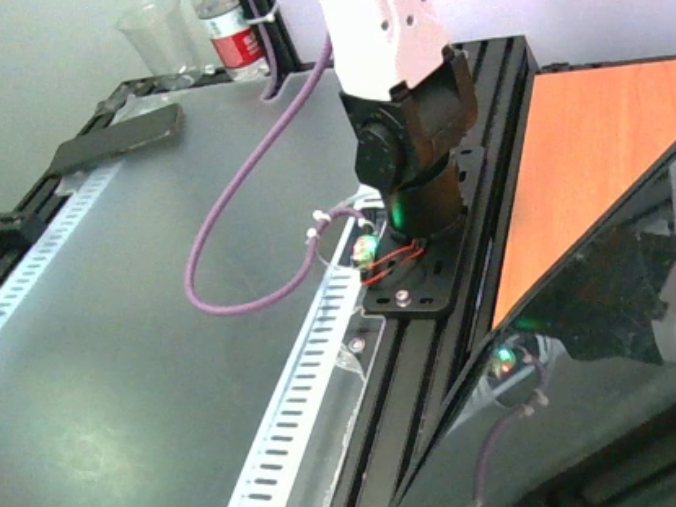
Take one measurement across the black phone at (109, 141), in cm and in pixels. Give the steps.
Actual span ≈ 17.7 cm
Edges: (51, 163), (181, 115)
Apparent span = √((181 − 51)² + (163 − 115)²) = 139 px
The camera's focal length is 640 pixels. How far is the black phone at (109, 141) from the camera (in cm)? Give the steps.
Depth = focal length × actual span / apparent span = 640 × 17.7 / 139 = 81.5 cm
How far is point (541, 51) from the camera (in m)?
0.715
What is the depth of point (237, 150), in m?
0.706
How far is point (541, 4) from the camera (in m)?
0.674
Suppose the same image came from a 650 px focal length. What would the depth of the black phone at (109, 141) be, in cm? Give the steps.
Depth = focal length × actual span / apparent span = 650 × 17.7 / 139 = 82.8 cm
